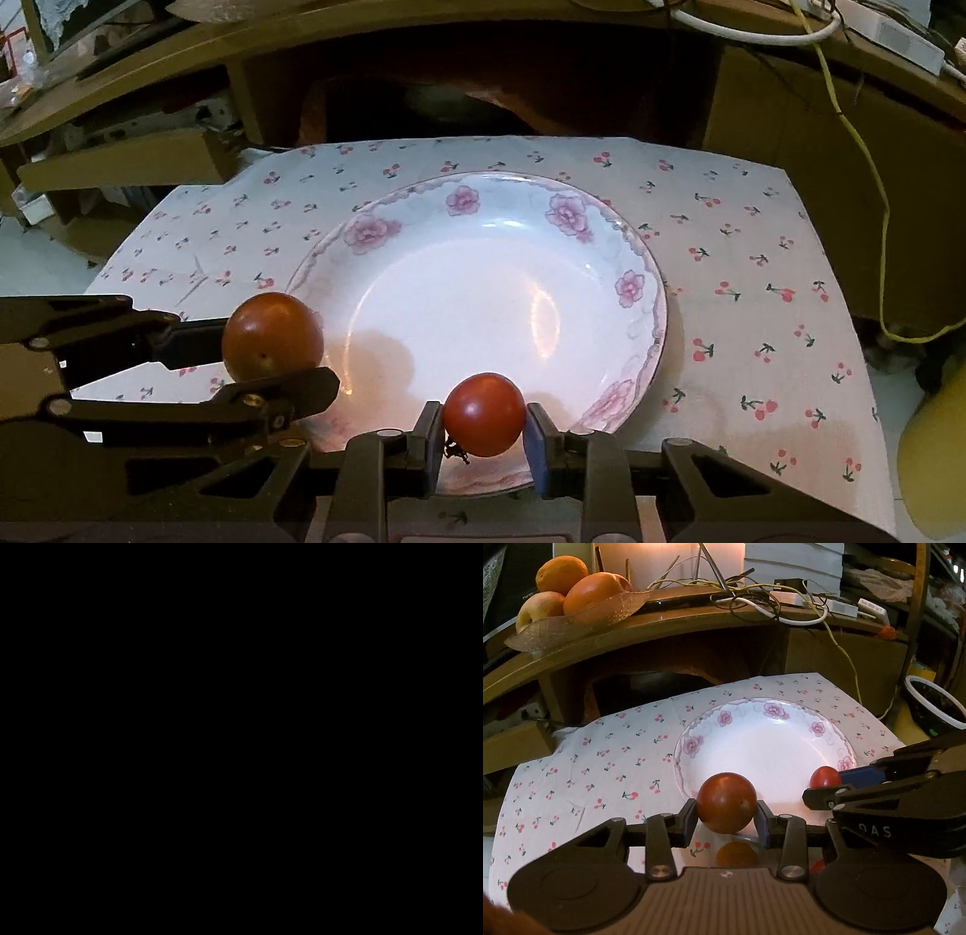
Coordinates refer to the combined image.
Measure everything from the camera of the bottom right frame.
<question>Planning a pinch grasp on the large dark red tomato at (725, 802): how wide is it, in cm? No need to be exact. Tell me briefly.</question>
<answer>Close to 4 centimeters.</answer>
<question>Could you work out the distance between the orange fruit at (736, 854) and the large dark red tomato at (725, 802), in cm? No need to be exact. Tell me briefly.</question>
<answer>approx 6 centimeters</answer>
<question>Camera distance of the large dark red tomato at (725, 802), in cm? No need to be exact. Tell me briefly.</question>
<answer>Approximately 13 centimeters.</answer>
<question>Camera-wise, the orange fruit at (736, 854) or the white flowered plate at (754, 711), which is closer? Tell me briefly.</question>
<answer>Looks like the orange fruit.</answer>
